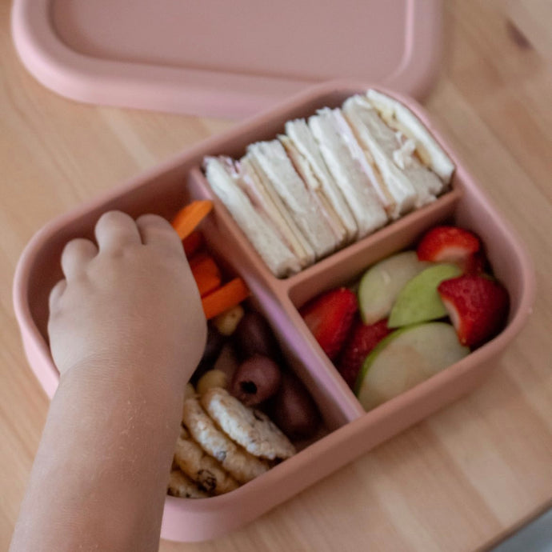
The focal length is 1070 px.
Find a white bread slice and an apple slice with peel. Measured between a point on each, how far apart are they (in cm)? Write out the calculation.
White bread slice: pixel (348, 169), depth ~ 48.9 cm
Apple slice with peel: pixel (406, 361), depth ~ 45.8 cm
Offset in the image plane ~ 8.8 cm
Depth offset = 48.9 - 45.8 = 3.1 cm
Distance = sqrt(offset in the image plane**2 + depth offset**2) = sqrt(8.8**2 + 3.1**2) = 9.3 cm
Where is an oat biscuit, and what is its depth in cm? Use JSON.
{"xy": [246, 426], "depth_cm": 42.6}
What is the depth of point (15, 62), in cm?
53.5
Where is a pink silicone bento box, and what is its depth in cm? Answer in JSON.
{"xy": [282, 306], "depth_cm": 45.5}
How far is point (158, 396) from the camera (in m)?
0.383
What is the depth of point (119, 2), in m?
0.543
